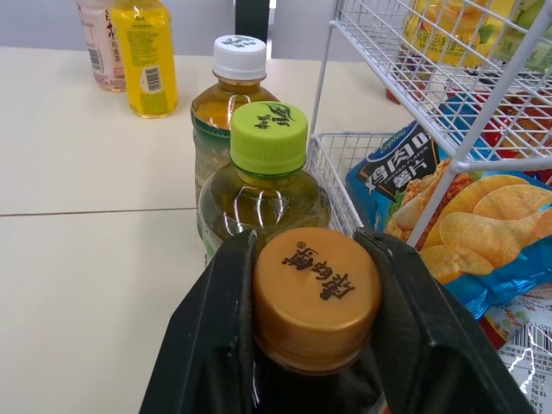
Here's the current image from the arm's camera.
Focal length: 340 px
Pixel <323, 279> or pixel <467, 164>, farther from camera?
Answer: Pixel <467, 164>
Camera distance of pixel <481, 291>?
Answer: Around 7.5 inches
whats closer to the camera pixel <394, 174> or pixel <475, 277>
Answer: Pixel <475, 277>
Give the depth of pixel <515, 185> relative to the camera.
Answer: Around 7.3 inches
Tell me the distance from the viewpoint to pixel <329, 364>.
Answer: Around 2.9 inches
